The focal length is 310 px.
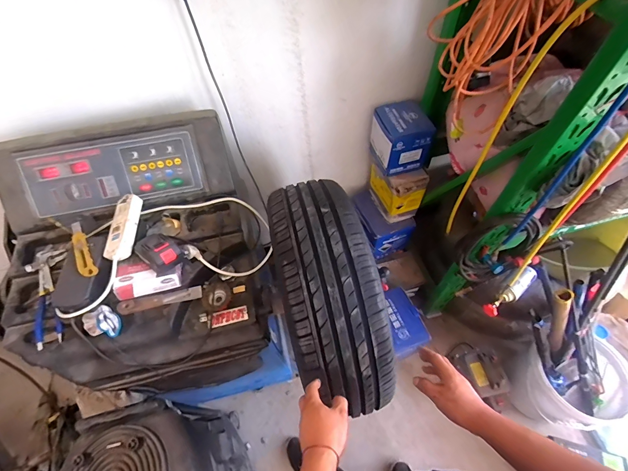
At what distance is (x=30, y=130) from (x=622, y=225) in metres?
1.930

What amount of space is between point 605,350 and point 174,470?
1.431 m

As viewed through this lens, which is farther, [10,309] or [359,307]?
[10,309]

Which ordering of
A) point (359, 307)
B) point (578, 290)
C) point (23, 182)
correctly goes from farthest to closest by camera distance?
1. point (578, 290)
2. point (23, 182)
3. point (359, 307)

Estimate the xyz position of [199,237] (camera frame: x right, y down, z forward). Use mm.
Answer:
(-303, 4, 827)

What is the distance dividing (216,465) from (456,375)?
0.713 m

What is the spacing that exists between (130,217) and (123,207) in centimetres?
4.3

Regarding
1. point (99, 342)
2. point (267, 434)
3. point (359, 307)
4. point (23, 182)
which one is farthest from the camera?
point (267, 434)

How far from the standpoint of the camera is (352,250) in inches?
26.41

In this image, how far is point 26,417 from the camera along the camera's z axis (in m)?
1.452

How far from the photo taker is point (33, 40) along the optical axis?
0.753 m

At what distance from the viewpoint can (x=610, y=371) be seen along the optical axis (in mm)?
1107

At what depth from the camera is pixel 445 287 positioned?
124.6cm

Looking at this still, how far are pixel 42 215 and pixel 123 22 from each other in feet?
1.730

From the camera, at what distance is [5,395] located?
4.714 ft

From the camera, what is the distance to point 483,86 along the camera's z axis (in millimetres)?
808

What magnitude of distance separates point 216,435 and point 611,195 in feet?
4.322

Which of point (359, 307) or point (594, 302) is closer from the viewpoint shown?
point (359, 307)

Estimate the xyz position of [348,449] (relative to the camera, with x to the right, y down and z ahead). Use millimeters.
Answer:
(139, 859, 1259)

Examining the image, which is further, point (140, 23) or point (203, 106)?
point (203, 106)

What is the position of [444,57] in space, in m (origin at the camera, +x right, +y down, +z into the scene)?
(0.319, -0.434, 0.767)

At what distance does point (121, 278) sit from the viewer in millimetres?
714

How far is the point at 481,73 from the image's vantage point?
0.765 metres
